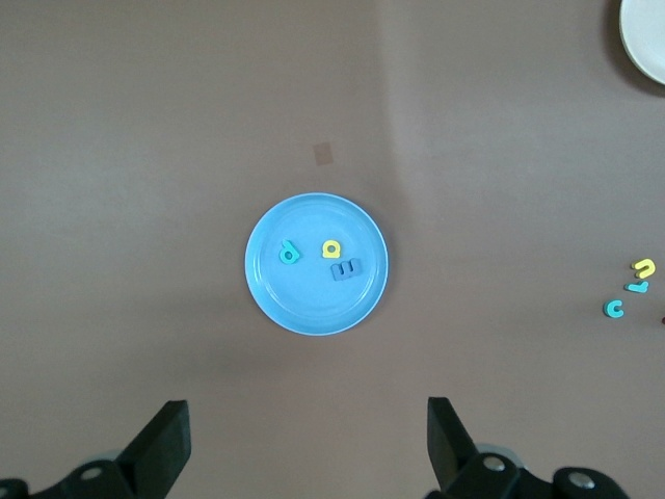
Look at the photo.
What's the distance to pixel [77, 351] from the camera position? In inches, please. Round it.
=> Approx. 24in
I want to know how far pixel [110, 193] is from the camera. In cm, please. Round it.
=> Approx. 58cm
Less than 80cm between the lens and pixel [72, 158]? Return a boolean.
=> True
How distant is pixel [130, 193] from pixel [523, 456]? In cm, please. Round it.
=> Approx. 69cm
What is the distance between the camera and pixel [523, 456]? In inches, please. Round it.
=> Approx. 23in
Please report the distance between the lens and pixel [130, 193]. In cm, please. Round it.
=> Approx. 58cm
